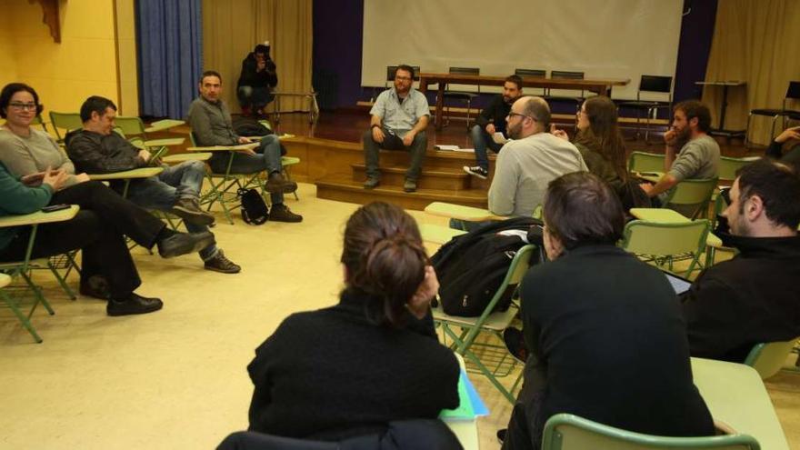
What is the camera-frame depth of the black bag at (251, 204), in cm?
527.7
